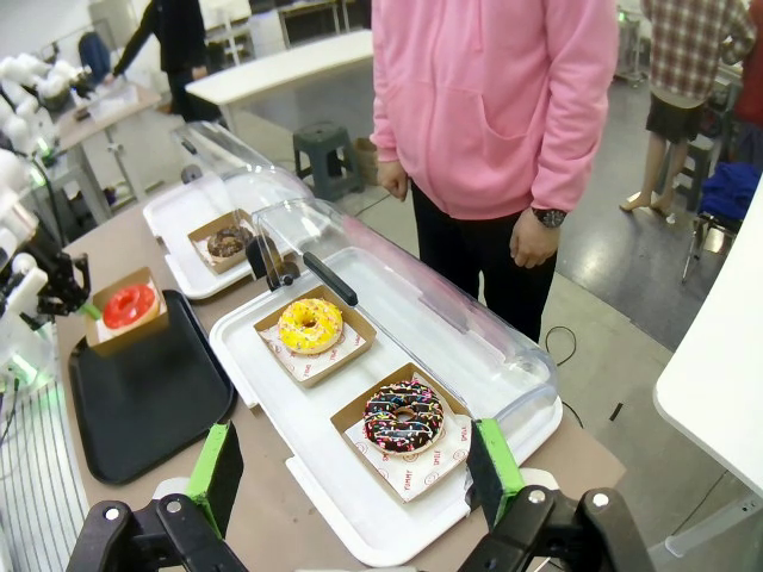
The real-world width of the sprinkled donut at [396, 435] is close to 93 mm.
The yellow donut at [311, 322] is roughly 89 mm across.
Depth-wise, of the yellow donut at [311, 322] and the sprinkled donut at [396, 435], the nearer is the sprinkled donut.
